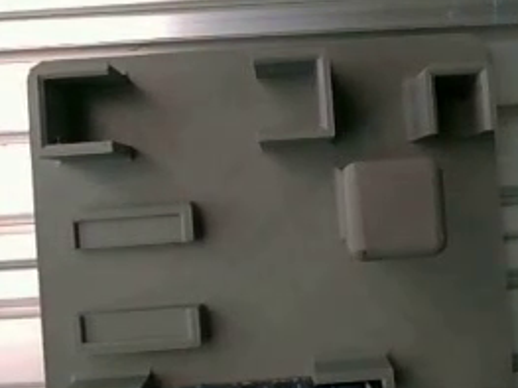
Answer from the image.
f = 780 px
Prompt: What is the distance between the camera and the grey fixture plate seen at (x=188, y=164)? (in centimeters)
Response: around 36.5 centimeters

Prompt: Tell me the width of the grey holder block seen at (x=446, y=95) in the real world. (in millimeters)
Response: around 40 millimeters

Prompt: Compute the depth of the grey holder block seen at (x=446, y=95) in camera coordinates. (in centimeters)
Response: around 35.8 centimeters

